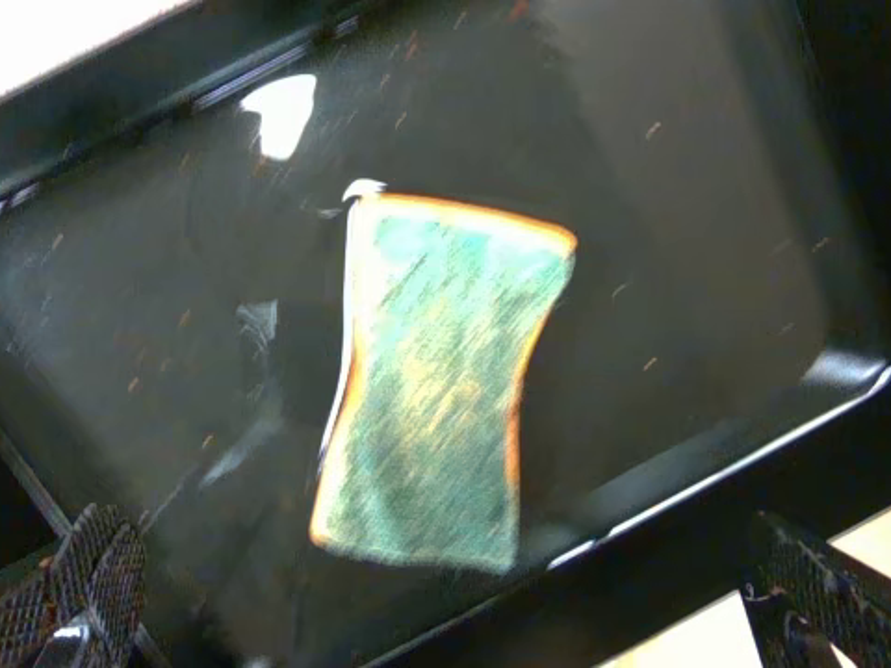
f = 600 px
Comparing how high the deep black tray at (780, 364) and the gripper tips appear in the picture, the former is higher.
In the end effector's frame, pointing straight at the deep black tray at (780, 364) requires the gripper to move down.
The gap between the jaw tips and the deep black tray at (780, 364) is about 15.0cm.
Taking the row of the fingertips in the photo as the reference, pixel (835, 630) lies below it.
